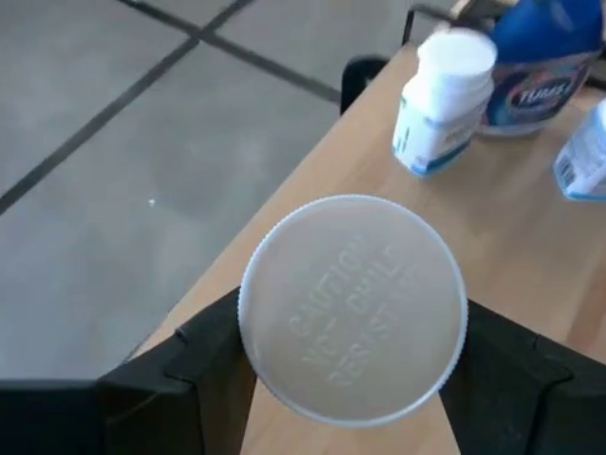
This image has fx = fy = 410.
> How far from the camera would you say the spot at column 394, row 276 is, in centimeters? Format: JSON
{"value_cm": 7.9}
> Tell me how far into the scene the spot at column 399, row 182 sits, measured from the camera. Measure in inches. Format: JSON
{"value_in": 10.6}
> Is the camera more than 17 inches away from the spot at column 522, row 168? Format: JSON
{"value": false}
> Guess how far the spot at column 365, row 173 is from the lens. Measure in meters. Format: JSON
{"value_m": 0.283}
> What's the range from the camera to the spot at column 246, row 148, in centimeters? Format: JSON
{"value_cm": 160.0}
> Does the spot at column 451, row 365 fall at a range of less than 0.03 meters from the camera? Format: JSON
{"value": false}
